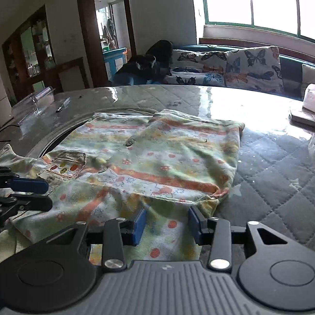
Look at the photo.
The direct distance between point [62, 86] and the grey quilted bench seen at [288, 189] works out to 350.0 cm.
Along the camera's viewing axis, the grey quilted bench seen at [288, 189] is 17.5 cm out.
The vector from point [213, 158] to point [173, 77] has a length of 161.6 cm.
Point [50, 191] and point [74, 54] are 297.7 cm apart.
